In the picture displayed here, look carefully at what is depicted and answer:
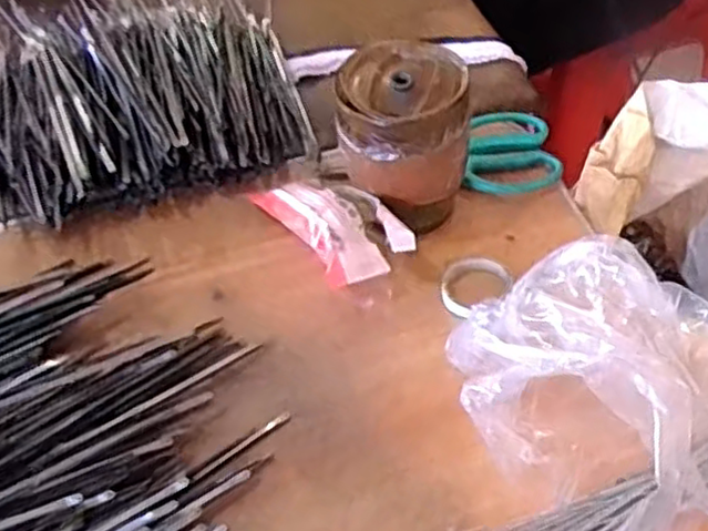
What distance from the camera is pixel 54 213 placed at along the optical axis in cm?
55.7

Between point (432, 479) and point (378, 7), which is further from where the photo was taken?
point (378, 7)

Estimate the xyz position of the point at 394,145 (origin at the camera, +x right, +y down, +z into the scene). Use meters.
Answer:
(0.028, -0.072, 0.477)

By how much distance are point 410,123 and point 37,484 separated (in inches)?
11.22

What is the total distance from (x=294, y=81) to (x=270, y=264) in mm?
182

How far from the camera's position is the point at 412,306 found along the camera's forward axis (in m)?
0.507

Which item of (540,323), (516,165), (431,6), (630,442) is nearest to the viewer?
(630,442)

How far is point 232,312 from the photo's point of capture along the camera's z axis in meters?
0.517

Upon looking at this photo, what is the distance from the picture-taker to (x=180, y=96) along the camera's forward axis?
1.953 feet

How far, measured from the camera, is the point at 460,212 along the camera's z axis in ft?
1.861

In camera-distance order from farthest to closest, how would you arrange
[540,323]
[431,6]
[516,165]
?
1. [431,6]
2. [516,165]
3. [540,323]

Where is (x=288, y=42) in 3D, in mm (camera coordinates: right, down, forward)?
(-50, -188, 690)

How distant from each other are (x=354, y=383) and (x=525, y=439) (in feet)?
0.400

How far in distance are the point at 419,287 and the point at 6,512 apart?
267mm

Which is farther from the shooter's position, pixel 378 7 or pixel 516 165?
pixel 378 7

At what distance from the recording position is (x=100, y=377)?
0.467 m

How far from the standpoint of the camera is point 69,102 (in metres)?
0.608

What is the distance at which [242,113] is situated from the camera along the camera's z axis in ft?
1.968

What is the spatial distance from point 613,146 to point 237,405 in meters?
0.316

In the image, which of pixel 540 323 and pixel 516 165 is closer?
pixel 540 323

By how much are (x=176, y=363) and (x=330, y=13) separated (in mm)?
387

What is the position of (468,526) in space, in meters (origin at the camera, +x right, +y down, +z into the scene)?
(0.063, 0.144, 0.402)

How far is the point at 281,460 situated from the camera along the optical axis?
0.436m
